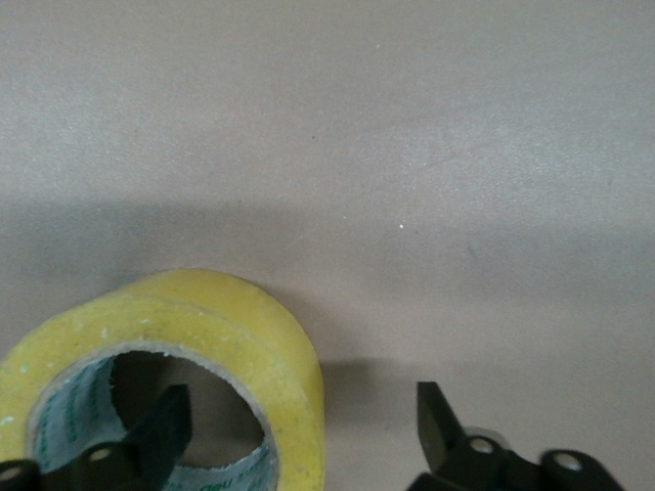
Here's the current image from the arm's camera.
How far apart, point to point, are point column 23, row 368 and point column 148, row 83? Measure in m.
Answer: 0.107 meters
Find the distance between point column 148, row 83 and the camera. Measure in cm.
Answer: 14.9 centimeters
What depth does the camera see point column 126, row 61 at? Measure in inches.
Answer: 5.8 inches
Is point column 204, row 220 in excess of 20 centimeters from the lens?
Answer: no
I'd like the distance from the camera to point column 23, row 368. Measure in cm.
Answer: 12.3 centimeters
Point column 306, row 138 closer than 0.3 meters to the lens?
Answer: yes
